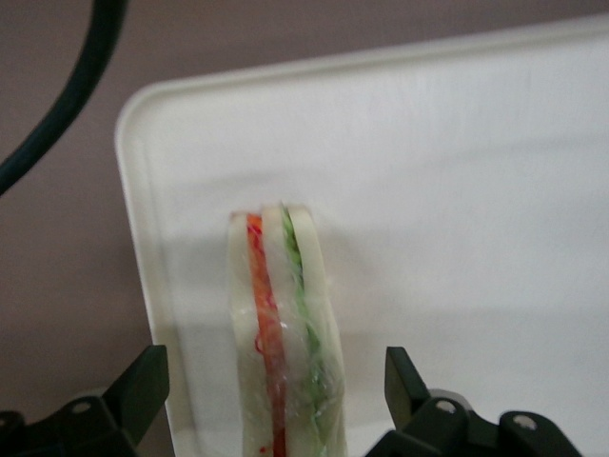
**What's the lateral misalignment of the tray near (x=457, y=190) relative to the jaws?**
It's 10cm right.

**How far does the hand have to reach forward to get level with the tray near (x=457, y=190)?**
About 6cm.

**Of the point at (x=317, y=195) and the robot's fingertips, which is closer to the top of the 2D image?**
The point at (x=317, y=195) is nearer the top of the 2D image than the robot's fingertips.

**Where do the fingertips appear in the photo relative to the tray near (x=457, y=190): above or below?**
The fingertips appear below the tray near (x=457, y=190) in the photo.

